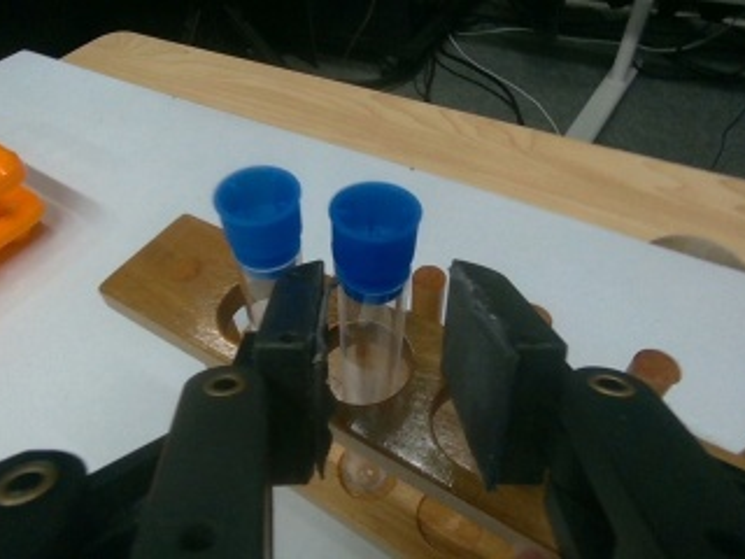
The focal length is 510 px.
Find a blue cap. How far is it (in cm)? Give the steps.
Pixel: (375, 210)
Edges: (374, 182), (374, 301)
Size in pixels = 301 − 182 = 119 px
Real size ≈ 2.2 cm
Distance from the camera = focal length × real size ÷ size in pixels = 510 × 2.2 ÷ 119 = 9.4 cm
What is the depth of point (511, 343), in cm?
7.0
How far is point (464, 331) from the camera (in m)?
0.084
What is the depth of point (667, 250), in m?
0.239
